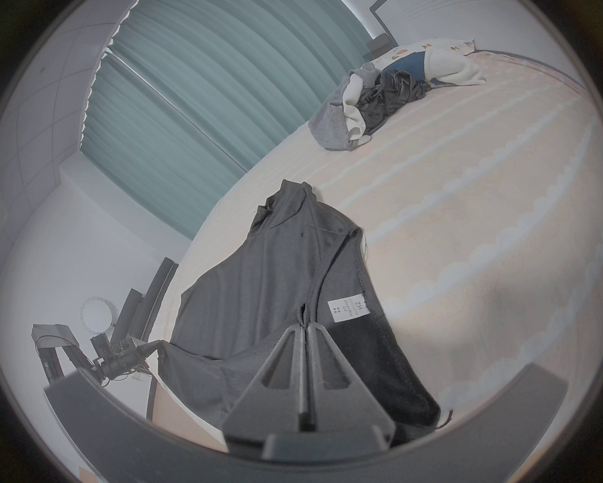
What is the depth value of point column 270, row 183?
543 mm

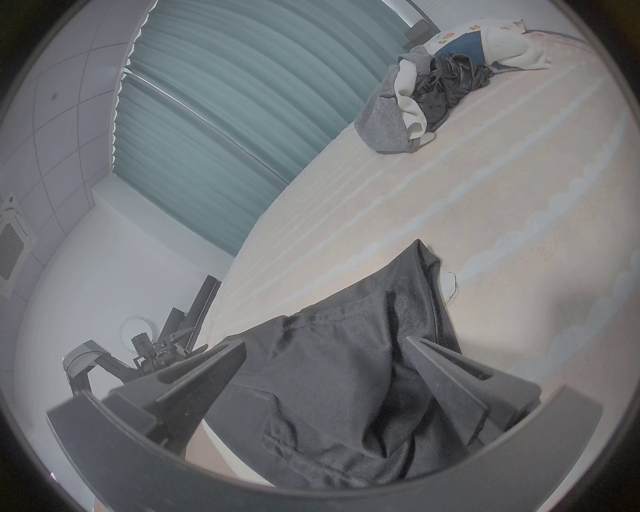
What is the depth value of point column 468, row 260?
105 mm

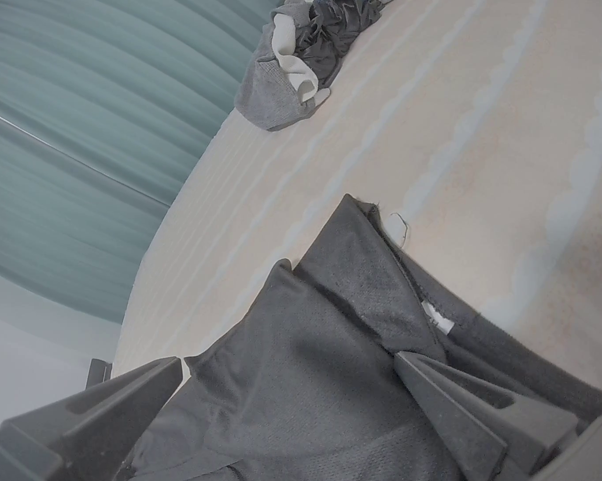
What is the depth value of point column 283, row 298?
168 mm

